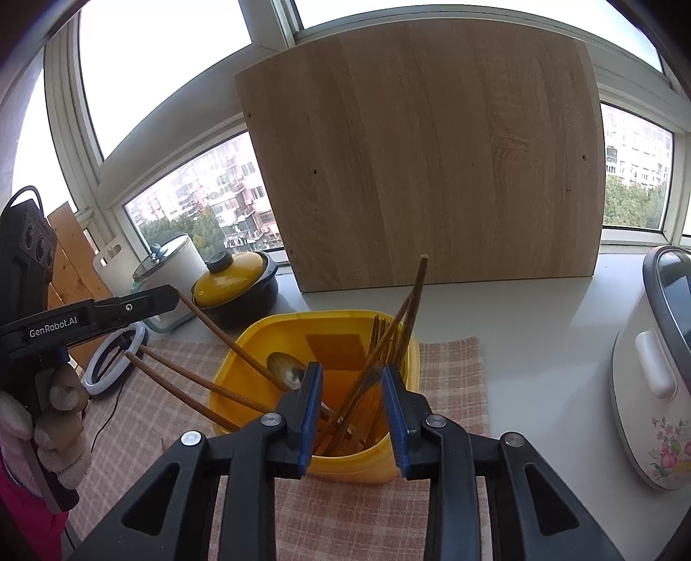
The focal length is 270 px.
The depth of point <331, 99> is 28 centimeters.
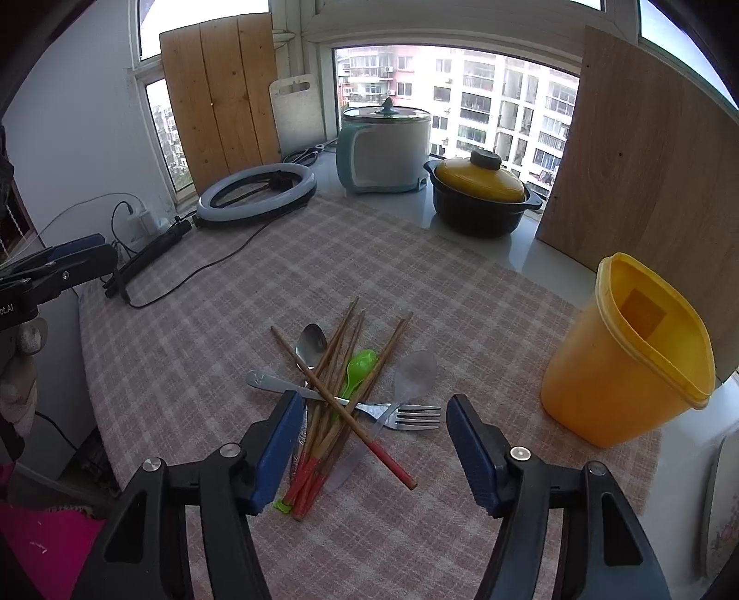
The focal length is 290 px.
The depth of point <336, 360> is 27 centimeters.
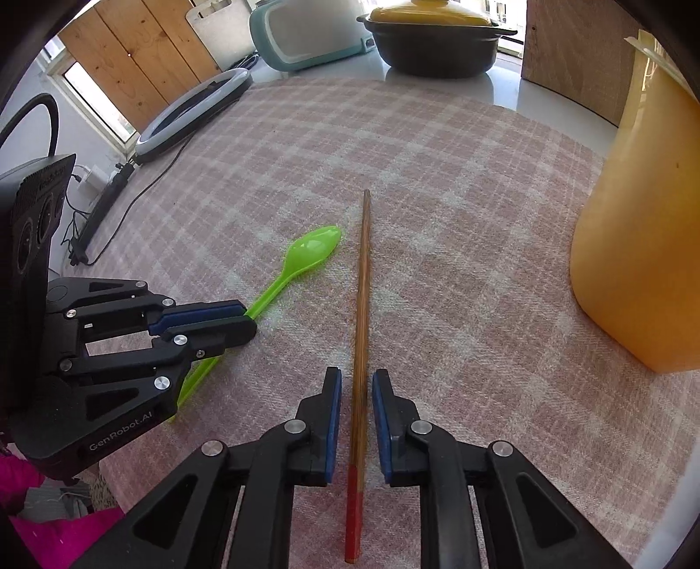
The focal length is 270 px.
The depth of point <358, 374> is 13 centimeters.
